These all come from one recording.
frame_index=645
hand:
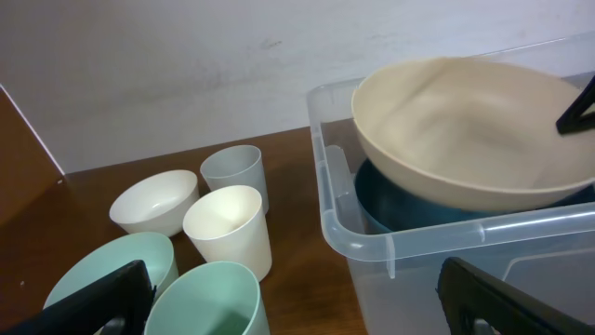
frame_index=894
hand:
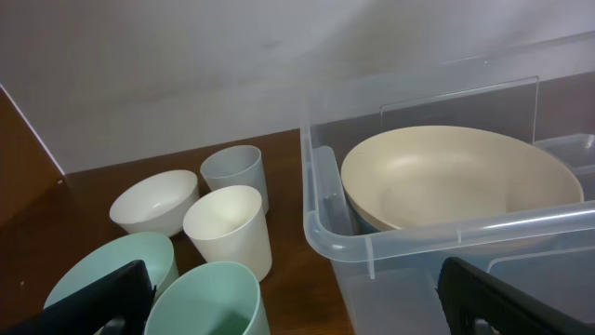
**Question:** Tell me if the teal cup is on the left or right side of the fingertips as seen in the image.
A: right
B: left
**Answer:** B

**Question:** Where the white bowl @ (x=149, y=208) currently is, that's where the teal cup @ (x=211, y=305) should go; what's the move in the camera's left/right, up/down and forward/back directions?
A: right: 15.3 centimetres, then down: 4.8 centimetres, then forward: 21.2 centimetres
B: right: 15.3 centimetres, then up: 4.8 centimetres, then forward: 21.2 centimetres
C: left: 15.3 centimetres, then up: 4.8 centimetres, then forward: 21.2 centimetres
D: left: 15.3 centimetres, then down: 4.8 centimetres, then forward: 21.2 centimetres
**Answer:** C

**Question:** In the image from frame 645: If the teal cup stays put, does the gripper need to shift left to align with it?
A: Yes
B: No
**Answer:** A

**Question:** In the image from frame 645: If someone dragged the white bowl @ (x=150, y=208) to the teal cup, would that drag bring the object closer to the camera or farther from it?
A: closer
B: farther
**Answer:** A

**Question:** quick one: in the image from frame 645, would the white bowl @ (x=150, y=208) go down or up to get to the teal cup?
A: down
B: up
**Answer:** A

